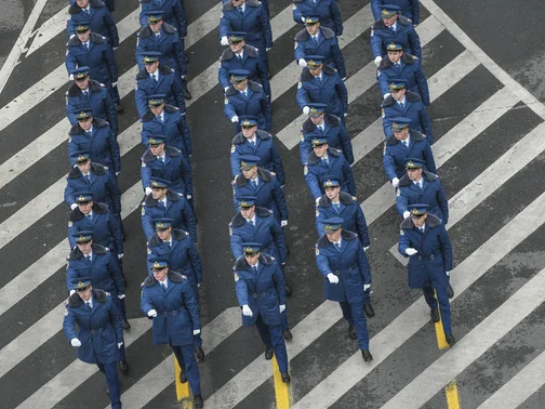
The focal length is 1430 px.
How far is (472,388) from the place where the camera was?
2077cm

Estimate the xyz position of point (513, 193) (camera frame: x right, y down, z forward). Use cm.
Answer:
(396, -19, 2350)

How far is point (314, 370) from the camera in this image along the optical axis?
2152cm

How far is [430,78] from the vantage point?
25801mm

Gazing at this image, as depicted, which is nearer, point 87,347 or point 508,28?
point 87,347

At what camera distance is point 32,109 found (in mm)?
26768

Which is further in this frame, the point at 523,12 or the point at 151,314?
the point at 523,12

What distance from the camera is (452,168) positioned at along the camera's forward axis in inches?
949

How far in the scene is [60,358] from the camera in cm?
2243

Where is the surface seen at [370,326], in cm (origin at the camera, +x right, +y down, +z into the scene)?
(151, 187, 2201)

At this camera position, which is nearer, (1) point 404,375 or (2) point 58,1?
(1) point 404,375

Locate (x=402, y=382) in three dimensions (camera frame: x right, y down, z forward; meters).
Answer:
(1.92, 2.62, 21.06)

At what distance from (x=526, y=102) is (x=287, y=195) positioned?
14.9 feet

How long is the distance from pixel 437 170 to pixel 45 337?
7.05 metres

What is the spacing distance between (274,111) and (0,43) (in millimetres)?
6092

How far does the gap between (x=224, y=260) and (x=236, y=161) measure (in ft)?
5.51

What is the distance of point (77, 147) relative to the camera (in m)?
23.6

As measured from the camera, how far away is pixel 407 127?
22.5 metres

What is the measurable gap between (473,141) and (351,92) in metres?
2.56

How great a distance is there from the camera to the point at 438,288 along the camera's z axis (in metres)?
21.0

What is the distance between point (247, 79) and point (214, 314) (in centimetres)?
404
